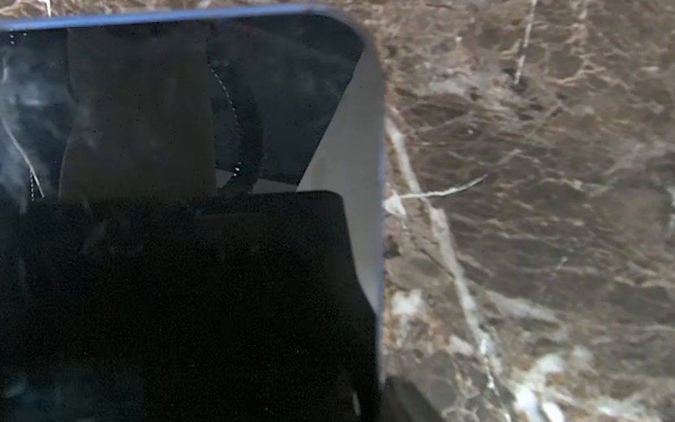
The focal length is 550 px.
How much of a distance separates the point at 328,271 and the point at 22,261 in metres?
0.050

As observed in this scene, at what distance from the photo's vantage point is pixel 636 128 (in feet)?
0.609

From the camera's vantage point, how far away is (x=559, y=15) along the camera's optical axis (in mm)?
176

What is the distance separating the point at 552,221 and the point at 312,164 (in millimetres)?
111

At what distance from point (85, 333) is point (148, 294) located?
0.038 ft

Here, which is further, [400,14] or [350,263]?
[400,14]

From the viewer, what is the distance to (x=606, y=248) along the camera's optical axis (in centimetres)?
18.8

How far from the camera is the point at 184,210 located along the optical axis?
0.086 metres

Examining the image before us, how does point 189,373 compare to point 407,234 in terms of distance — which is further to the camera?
point 407,234

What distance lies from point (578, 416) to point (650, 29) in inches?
4.08

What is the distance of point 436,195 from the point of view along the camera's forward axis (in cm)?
17.5

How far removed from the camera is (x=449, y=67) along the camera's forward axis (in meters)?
0.170

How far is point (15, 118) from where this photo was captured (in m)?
0.075

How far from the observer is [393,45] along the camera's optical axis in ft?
0.543

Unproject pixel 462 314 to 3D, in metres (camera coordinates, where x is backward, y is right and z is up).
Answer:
(-0.181, 0.032, -0.026)

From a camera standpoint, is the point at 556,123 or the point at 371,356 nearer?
the point at 371,356

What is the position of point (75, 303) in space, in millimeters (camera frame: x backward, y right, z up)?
(-84, -41, -15)
